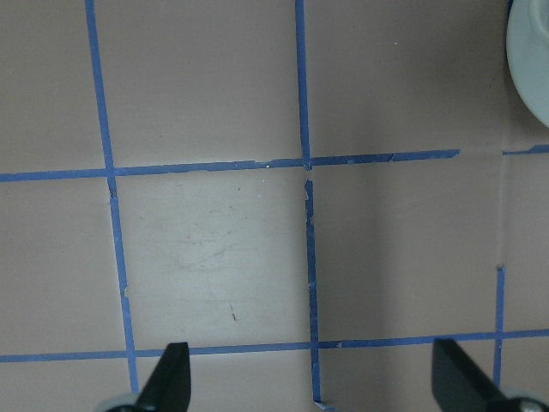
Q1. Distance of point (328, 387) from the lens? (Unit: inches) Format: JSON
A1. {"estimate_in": 20.8}

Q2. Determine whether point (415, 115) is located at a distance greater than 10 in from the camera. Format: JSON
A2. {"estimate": true}

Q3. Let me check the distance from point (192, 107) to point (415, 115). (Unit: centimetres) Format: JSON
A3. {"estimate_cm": 26.2}

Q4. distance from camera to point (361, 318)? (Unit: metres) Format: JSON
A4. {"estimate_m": 0.511}

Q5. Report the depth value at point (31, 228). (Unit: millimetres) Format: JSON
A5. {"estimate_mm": 491}

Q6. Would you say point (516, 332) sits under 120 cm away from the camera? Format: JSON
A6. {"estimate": true}

